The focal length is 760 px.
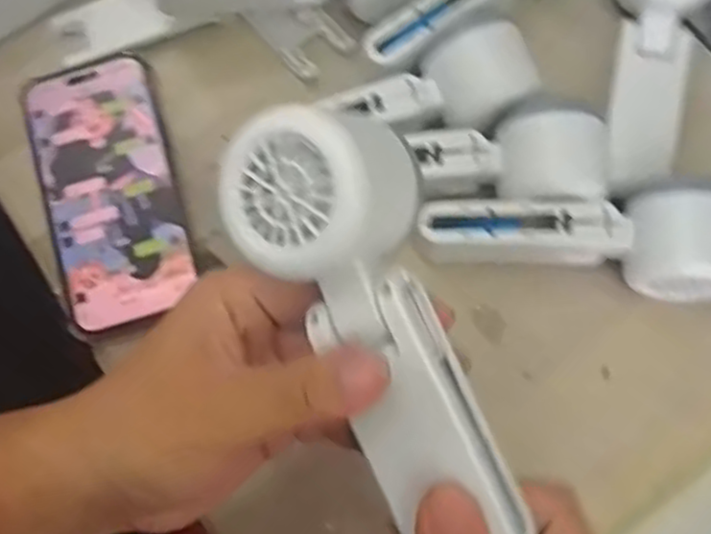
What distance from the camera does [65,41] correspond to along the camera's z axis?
463mm

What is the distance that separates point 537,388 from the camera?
43.0 cm

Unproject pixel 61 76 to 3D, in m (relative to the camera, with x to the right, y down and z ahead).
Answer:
(-0.177, -0.115, 0.447)

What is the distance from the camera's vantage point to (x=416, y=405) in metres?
0.253

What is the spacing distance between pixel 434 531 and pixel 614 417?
0.209m

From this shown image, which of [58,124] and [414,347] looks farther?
[58,124]

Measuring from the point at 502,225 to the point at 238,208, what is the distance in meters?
0.193

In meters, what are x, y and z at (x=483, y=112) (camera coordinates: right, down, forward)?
(0.070, -0.085, 0.418)

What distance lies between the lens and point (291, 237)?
9.81 inches

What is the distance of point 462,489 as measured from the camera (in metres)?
0.247

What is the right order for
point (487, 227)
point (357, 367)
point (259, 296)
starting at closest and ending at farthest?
point (357, 367) → point (259, 296) → point (487, 227)

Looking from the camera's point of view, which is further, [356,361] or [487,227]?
[487,227]

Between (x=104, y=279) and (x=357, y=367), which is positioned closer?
(x=357, y=367)

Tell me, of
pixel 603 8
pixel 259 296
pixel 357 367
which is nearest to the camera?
pixel 357 367

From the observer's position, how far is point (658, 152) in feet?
1.400

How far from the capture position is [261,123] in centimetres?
25.0

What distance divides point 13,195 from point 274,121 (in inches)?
10.38

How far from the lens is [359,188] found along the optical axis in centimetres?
24.0

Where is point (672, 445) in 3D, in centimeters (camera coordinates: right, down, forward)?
(16.9, 9.5, 41.8)

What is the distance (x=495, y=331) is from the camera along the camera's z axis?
1.415 feet

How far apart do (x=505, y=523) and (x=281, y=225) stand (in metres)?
0.121

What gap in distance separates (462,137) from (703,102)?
161 mm

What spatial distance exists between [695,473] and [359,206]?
281 mm
